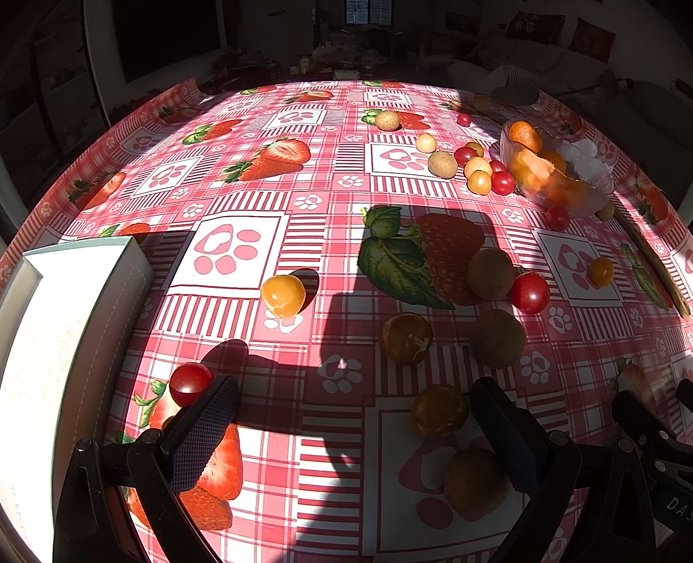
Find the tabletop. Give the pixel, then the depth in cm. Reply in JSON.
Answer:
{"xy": [306, 178], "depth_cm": 21.0}

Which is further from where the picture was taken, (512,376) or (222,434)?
(512,376)

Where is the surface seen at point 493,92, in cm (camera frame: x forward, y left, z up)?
(96.3, -68.5, 91.9)

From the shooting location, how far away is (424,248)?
0.524ft

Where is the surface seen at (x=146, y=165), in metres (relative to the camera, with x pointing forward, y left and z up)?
(0.272, 0.261, 0.156)

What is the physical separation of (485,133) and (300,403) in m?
0.374

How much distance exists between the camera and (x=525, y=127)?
0.190m

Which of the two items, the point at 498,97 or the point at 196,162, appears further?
the point at 498,97

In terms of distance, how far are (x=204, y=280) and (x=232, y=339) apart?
45 mm

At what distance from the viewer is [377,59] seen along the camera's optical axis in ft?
4.876

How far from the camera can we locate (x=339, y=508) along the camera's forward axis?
79 mm

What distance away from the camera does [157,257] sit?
6.38 inches

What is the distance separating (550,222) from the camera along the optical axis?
0.566ft

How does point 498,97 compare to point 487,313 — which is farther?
point 498,97

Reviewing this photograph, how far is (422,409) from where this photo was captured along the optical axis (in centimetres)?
9.0

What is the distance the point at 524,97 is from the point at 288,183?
136.4 cm

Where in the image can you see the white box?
(56,349)

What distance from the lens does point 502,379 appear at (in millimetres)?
109

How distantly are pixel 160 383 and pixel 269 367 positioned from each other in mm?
59
